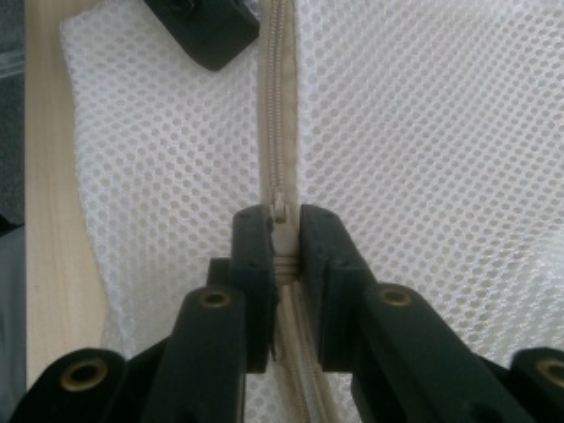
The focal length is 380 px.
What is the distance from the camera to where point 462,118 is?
152 millimetres

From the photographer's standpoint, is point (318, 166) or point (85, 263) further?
point (85, 263)

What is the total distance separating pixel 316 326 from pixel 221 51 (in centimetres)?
11.4

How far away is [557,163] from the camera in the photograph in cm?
15.3

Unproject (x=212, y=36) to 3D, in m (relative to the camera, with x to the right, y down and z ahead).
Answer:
(-0.027, -0.067, 0.144)

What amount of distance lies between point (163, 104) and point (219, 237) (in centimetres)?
6.4

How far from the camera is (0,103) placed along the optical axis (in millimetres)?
1025

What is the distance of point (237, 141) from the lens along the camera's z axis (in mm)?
133

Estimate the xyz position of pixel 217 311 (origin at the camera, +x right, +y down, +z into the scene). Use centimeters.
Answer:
(-1.1, 1.7, 6.5)

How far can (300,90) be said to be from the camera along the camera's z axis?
0.133 meters

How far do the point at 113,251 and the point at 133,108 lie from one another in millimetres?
57

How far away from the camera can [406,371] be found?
0.055 m

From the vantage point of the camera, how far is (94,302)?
0.498 ft

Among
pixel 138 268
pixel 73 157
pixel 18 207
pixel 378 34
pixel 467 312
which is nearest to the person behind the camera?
pixel 467 312

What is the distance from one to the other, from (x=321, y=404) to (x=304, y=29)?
119 mm

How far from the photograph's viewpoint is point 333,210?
12.8cm

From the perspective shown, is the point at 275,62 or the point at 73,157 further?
the point at 73,157
